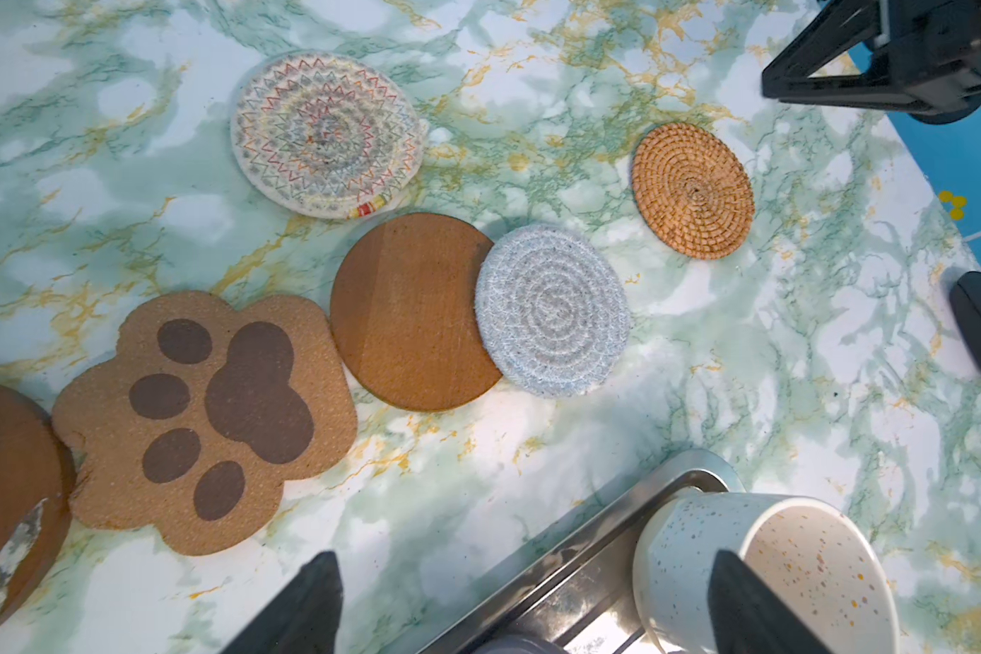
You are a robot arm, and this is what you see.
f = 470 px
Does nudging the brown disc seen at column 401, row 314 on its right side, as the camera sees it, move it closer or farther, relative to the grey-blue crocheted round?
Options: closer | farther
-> farther
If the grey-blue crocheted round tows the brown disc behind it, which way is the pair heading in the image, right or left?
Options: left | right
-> right
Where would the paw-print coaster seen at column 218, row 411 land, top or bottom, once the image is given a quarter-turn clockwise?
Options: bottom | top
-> top
